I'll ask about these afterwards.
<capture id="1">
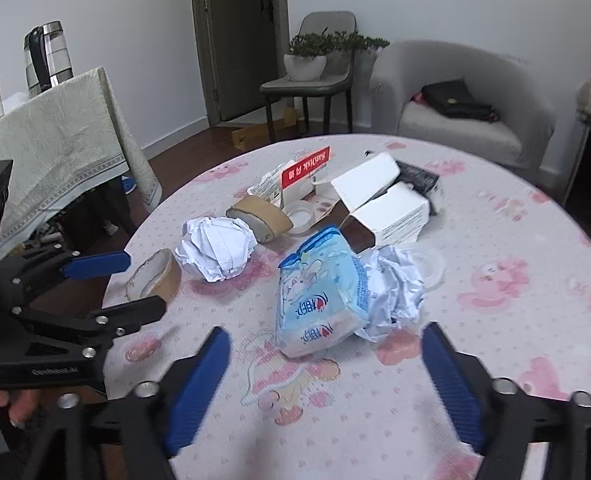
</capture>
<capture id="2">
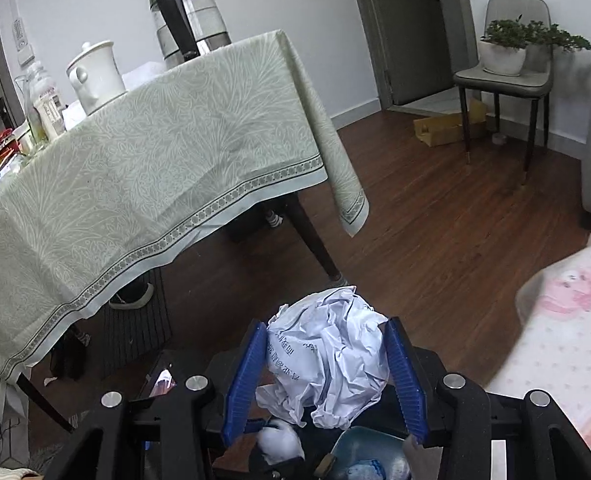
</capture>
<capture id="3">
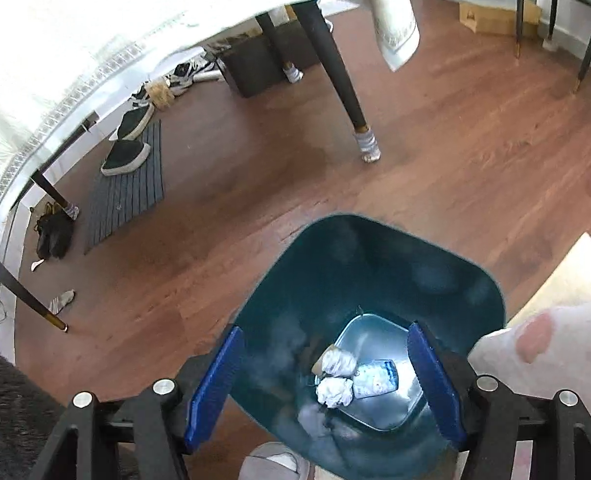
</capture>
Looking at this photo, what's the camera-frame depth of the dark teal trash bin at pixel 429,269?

Approx. 29.3 cm.

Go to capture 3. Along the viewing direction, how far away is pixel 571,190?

Approx. 50.2 cm.

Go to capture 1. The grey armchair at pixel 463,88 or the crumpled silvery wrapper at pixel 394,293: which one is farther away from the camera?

The grey armchair.

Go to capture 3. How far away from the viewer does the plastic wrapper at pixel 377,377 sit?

Approx. 44.2 cm.

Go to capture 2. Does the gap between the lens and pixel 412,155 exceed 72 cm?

Yes.

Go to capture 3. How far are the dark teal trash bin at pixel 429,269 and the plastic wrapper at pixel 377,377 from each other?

Approx. 24.4 cm.

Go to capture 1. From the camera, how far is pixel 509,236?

Approx. 22.9 cm.

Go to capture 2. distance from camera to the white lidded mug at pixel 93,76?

Approx. 34.3 cm.

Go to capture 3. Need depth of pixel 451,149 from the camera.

Approx. 66.1 cm.

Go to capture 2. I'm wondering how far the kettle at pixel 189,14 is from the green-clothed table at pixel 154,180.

Approx. 33.6 cm.

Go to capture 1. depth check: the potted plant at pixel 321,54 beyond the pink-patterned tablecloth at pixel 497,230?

Yes.

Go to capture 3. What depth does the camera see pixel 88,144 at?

Approx. 132.2 cm.

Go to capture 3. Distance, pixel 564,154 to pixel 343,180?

Approx. 64.1 cm.

